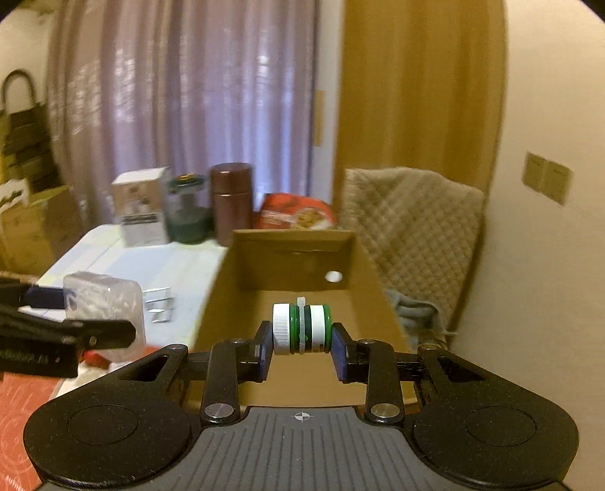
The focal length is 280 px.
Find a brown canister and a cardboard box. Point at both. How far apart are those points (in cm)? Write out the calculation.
Brown canister: pixel (230, 179), depth ≈ 60.8 cm
Cardboard box: pixel (139, 191), depth ≈ 59.5 cm
Difference across the image ≈ 23.3 cm
Depth difference = 60.8 − 59.5 = 1.3 cm
Straight-line distance = √(difference across the image² + depth difference²) = √(23.3² + 1.3²) = 23.3 cm
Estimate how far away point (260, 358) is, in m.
0.10
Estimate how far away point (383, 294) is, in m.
0.34
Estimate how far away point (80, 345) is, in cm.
10.5
